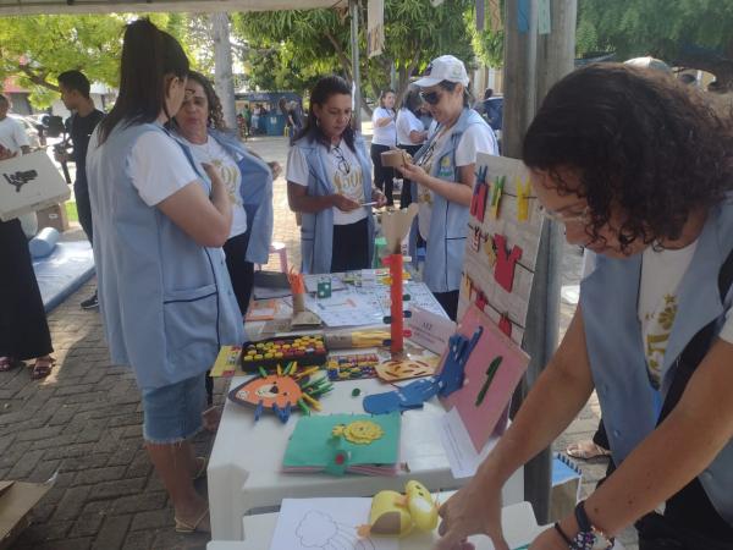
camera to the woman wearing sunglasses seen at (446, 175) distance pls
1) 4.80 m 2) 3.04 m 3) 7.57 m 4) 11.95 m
2
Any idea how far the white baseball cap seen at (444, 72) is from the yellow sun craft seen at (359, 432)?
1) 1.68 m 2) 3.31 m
1
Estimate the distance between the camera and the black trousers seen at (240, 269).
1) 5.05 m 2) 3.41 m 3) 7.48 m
2
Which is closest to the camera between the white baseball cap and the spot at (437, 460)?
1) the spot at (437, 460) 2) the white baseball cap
1
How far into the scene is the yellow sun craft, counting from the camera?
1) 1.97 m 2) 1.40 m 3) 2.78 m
1
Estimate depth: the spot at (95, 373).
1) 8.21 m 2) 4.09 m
2
